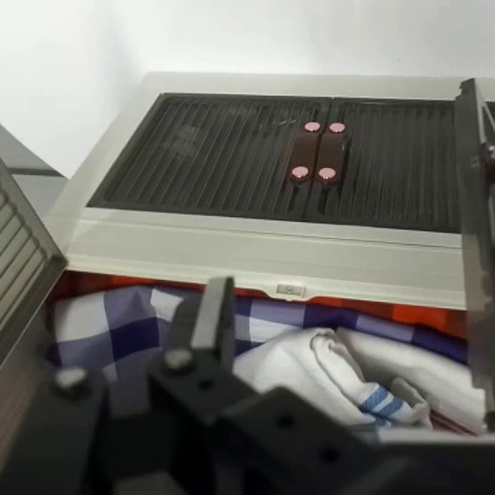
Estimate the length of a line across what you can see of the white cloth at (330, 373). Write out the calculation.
Actual size ≈ 13.8 cm
Opposite edges: (259, 346), (428, 412)
Size in pixels = √((428 - 259)² + (412 - 346)²) = 181 px
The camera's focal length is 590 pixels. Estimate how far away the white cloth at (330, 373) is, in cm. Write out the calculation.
Depth = focal length × actual size / size in pixels = 590 × 13.8 / 181 = 45.0 cm
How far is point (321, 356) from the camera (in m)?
0.444
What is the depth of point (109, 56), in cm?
70.4
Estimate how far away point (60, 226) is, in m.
0.516
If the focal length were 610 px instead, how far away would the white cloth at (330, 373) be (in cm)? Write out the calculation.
Depth = focal length × actual size / size in pixels = 610 × 13.8 / 181 = 46.5 cm
